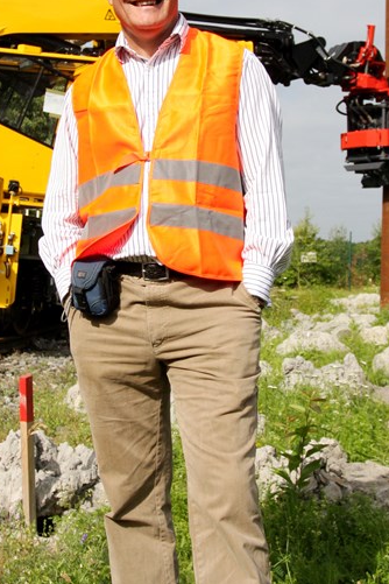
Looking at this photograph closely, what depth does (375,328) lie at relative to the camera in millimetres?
9645

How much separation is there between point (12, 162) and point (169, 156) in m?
6.98

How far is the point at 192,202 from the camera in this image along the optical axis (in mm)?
2447

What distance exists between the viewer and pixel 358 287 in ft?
80.8

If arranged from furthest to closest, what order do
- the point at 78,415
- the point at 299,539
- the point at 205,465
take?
the point at 78,415 > the point at 299,539 > the point at 205,465

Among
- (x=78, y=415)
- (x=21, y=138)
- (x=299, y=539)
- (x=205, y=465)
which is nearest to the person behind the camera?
(x=205, y=465)

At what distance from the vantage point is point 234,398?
242 cm

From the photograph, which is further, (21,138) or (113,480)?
(21,138)

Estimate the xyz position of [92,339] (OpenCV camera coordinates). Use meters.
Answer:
(-0.30, 0.14, 2.61)

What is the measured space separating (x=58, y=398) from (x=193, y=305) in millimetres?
4595

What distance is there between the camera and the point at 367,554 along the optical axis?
3.52 meters

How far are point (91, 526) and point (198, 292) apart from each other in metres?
1.71

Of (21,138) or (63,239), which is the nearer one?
(63,239)

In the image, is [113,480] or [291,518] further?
[291,518]

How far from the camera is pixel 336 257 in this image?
26031mm

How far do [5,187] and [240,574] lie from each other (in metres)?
6.98

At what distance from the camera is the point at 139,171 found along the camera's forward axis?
8.30ft

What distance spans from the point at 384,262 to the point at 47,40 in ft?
20.1

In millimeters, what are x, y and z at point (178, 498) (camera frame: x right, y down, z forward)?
(-76, 939, 4153)

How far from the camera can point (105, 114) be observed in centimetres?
260

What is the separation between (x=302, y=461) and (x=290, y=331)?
6.32m

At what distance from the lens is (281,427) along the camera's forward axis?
17.0ft

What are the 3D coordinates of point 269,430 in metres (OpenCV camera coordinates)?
(0.43, 0.80, 5.26)
